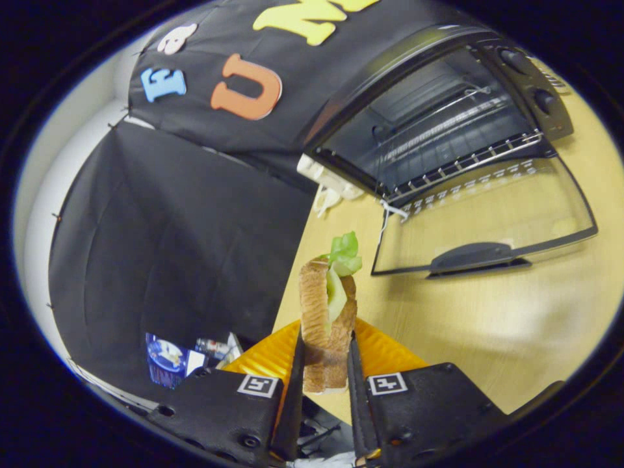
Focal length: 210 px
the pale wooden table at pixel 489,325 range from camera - 13.4 cm
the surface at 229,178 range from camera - 93.9 cm
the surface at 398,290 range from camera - 28.1 cm
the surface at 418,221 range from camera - 30.5 cm
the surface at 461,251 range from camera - 20.2 cm
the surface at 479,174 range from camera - 21.4 cm
